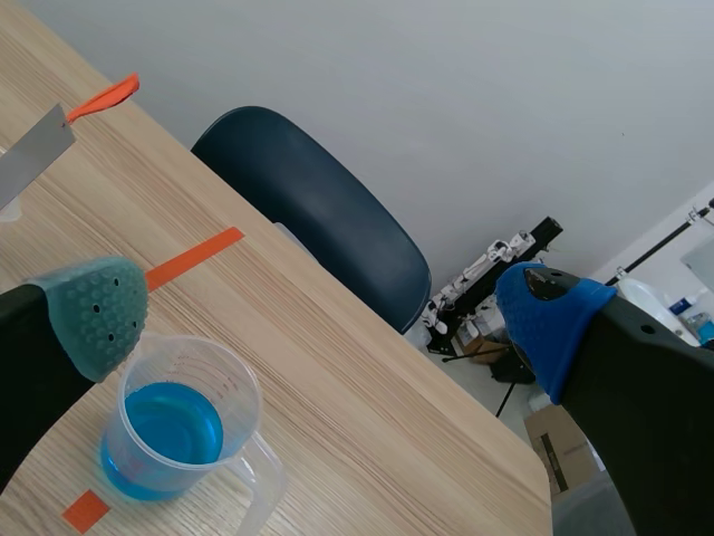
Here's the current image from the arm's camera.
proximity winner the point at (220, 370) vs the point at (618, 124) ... point at (220, 370)
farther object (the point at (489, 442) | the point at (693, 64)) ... point at (693, 64)
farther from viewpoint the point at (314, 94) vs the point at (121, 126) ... point at (314, 94)
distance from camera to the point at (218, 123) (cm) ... 68.0
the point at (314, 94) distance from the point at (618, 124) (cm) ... 113.5
